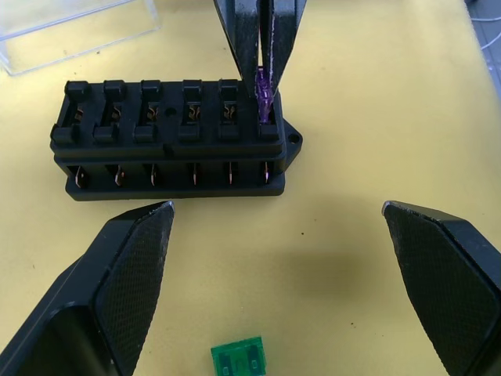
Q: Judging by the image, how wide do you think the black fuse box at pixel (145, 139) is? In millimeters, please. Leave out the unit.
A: 46
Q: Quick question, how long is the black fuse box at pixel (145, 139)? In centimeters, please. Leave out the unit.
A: 9.6
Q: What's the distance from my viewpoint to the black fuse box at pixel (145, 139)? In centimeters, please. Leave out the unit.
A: 10.9
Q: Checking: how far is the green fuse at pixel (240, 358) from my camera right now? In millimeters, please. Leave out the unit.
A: 99
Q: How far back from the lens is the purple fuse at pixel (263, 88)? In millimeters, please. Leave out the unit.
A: 109
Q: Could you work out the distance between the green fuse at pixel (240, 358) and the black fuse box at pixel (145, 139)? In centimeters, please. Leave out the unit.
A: 8.0
